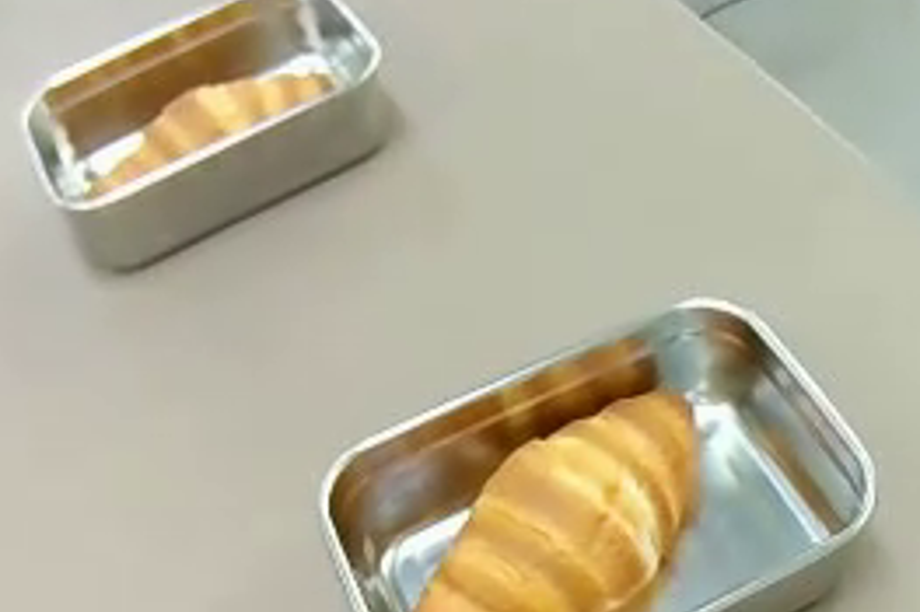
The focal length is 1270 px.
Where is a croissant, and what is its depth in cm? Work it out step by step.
Pixel: (561, 550)
Edge pixels: (418, 607), (698, 478)
Span in pixels = √((698 − 418)² + (607 − 478)²) = 308 px
True span ≈ 11.9 cm
Depth = focal length × true span / span in pixels = 1270 × 11.9 / 308 = 49.1 cm
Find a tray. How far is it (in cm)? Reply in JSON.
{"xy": [785, 505], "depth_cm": 49.9}
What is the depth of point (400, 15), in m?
0.74
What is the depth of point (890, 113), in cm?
193.8
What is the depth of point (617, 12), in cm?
72.2
